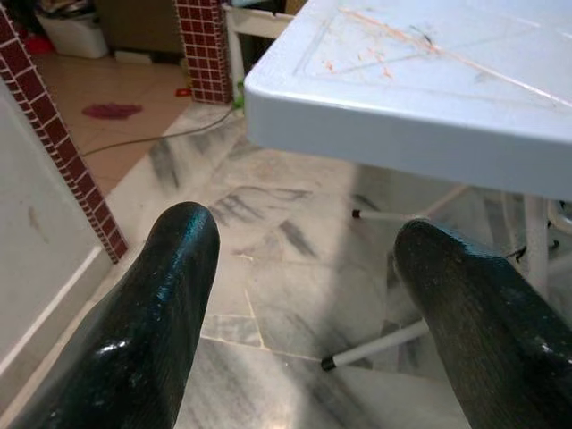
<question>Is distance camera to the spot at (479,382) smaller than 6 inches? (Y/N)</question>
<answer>Y.</answer>
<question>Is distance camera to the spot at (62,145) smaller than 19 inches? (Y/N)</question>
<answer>N.</answer>
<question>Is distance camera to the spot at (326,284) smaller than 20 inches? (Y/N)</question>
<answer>N.</answer>
